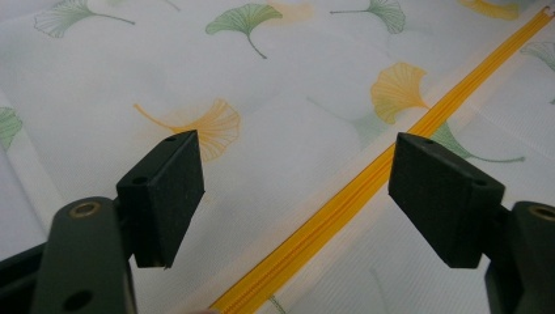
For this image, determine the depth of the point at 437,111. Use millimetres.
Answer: about 171 mm
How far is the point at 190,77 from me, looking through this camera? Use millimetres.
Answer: about 174 mm
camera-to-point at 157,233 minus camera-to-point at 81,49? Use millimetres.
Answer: about -108 mm
